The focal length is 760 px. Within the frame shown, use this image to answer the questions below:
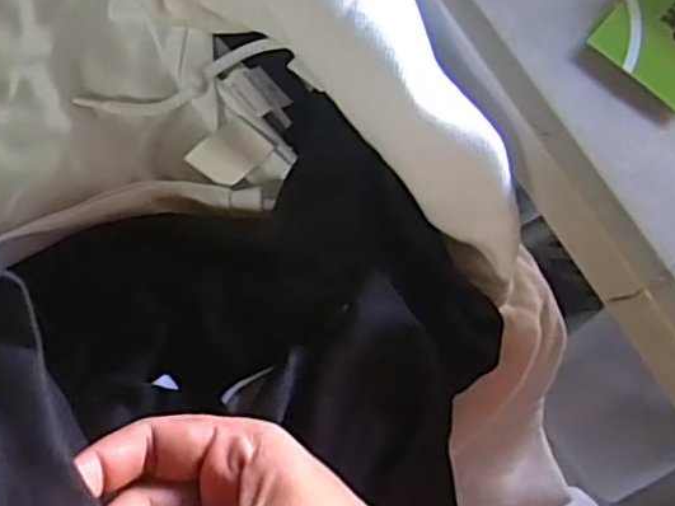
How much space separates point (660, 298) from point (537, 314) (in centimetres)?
7.1

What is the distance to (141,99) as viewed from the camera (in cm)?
36.5

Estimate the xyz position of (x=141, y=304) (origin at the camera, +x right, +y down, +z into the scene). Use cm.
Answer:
(-8.8, 2.2, 33.9)

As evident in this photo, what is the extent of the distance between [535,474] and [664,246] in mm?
156

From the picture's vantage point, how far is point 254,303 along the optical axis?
0.338 meters

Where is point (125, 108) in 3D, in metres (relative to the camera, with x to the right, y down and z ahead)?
(-0.104, -0.071, 0.363)

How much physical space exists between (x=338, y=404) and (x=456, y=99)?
0.135 metres

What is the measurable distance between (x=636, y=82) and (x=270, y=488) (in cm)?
21.7

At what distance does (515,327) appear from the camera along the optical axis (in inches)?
14.01

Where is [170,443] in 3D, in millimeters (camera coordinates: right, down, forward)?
(-60, 67, 275)

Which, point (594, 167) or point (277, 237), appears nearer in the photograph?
point (594, 167)

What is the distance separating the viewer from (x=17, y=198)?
354mm

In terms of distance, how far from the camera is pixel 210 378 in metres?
0.336

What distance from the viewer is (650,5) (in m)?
0.322

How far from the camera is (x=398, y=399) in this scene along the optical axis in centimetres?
32.6

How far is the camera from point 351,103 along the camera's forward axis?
1.063 feet

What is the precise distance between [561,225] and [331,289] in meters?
0.102

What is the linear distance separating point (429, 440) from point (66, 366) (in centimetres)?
16.0

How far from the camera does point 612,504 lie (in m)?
0.565
